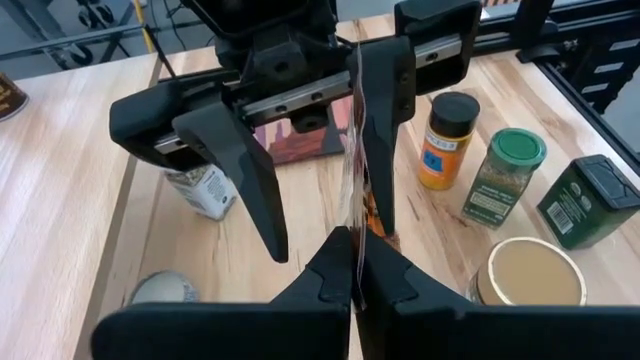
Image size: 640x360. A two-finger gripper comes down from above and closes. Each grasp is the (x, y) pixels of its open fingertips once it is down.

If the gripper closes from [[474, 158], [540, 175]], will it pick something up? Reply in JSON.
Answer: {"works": true}

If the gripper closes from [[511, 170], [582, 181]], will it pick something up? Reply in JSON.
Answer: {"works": false, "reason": "finger_hits_object"}

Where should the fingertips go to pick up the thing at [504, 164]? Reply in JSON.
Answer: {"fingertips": [[471, 154], [545, 181]]}

